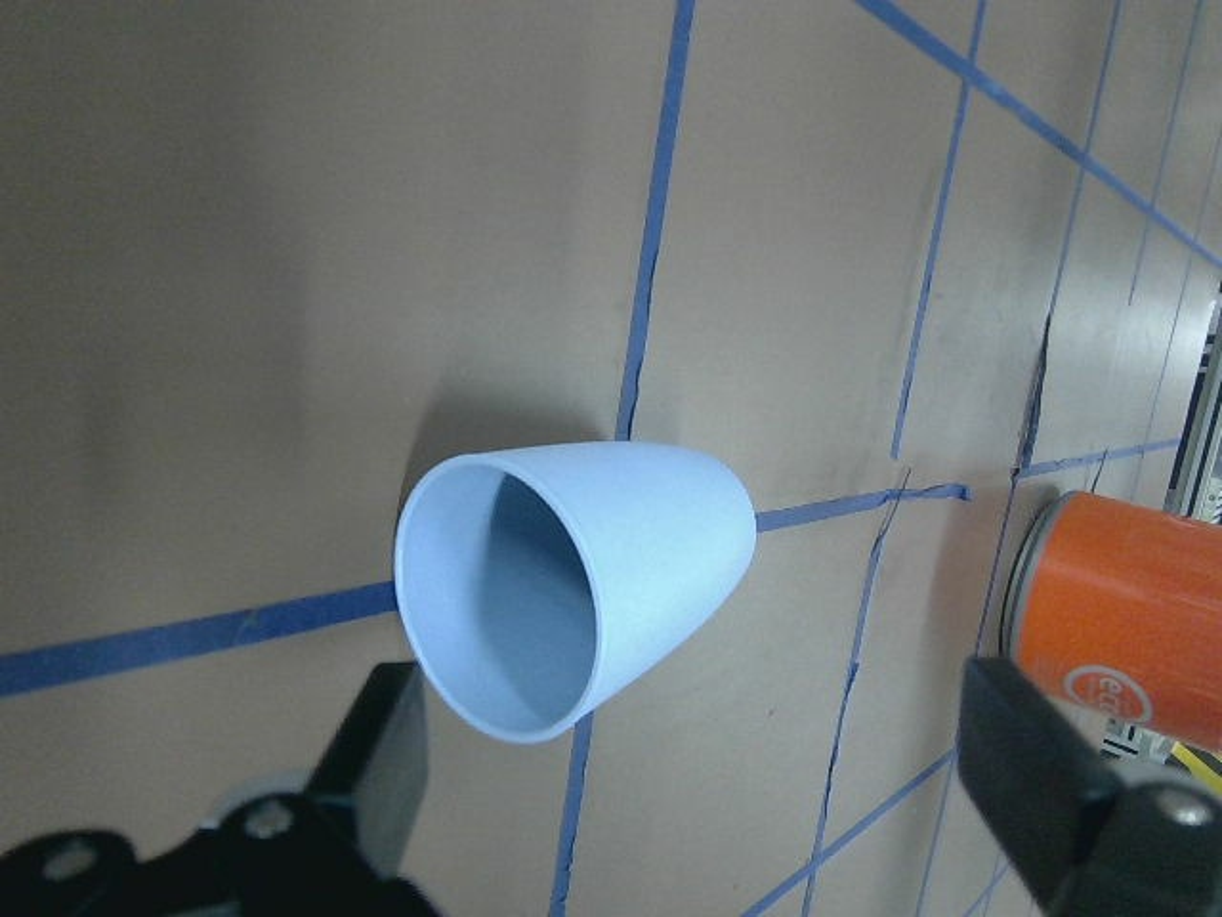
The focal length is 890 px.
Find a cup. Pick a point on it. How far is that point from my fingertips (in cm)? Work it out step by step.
Where the fingertips would meet: pixel (691, 672), depth ≈ 15.9 cm
Cup: pixel (558, 568), depth ≈ 30.5 cm
Forward = object depth − fingertip depth = 30.5 − 15.9 = 14.6 cm
Right of the fingertips ≈ -3.5 cm
Down from the fingertips ≈ 0.0 cm
Total distance = √(forward² + right² + down²) = √(14.6² + (-3.5)² + 0.0²) = 15.0 cm
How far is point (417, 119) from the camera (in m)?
0.240
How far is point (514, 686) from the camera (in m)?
0.263
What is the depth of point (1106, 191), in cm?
71.2
